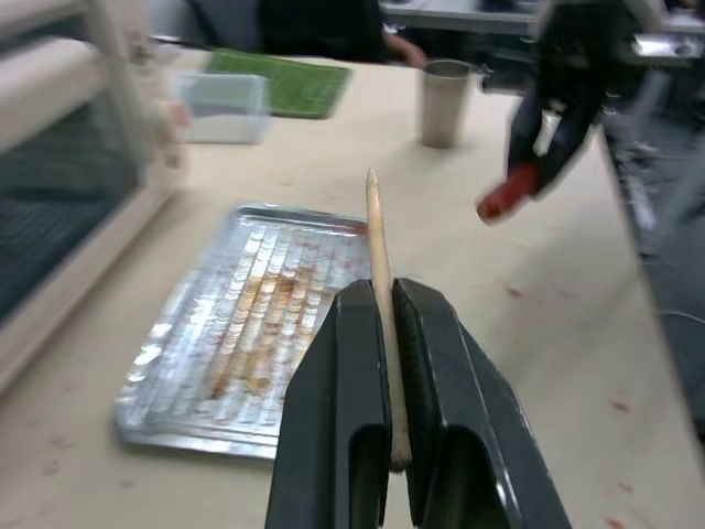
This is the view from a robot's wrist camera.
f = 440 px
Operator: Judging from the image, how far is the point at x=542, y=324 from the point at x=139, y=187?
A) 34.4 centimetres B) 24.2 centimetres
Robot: A
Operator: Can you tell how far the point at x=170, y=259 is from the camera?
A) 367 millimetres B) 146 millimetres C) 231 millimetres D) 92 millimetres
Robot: A
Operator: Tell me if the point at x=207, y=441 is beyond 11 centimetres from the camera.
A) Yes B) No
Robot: A
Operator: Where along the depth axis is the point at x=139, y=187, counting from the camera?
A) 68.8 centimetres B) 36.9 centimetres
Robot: B
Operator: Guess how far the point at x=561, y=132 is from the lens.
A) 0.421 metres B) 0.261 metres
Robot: B
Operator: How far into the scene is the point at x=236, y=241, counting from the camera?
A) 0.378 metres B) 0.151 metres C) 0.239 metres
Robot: A
